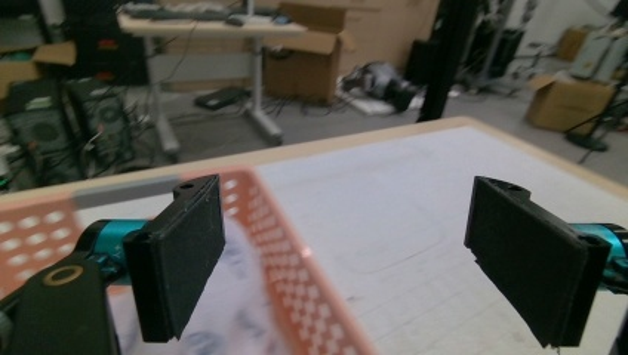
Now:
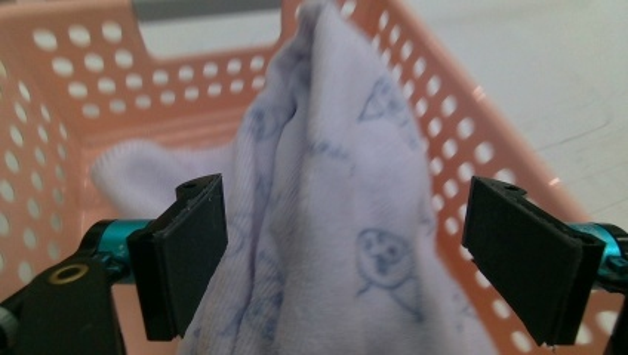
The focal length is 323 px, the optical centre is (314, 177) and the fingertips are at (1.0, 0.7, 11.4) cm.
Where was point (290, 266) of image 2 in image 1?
out of view
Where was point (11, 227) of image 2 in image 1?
out of view
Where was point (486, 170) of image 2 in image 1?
[314, 302]
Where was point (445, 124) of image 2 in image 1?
[290, 272]
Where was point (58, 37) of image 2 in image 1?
[14, 224]
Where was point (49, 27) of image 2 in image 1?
[10, 218]
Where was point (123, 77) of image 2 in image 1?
[56, 247]
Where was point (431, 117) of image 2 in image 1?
[281, 266]
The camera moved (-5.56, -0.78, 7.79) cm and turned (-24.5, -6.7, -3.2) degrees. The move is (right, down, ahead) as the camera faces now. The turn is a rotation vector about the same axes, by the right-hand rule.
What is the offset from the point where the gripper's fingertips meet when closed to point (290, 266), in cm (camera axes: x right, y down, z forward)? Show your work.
In image 1: out of view, so can't triangulate
Depth by eye ≈ 10.2 cm
Right of the camera = (x − centre x) × depth / focal length = (290 − 314) × 10.2 / 323 = -0.8 cm
Down from the camera = (y − centre y) × depth / focal length = (266 − 177) × 10.2 / 323 = 2.8 cm
From the fingertips = (right, down, depth) − fingertips = (-0.8, 2.8, 10.2) − (1.0, 0.7, 11.4) = (-1.8, 2.1, -1.2) cm
Is that point where the fingertips would close? maybe
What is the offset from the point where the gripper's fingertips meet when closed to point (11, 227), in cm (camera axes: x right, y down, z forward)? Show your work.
In image 1: out of view, so can't triangulate
Depth by eye ≈ 13.8 cm
Right of the camera ≈ -13.1 cm
Down from the camera ≈ 2.1 cm
From the fingertips = (right, down, depth) − fingertips = (-13.1, 2.1, 13.8) − (1.0, 0.7, 11.4) = (-14.1, 1.4, 2.4) cm
Is that point where the fingertips would close? no
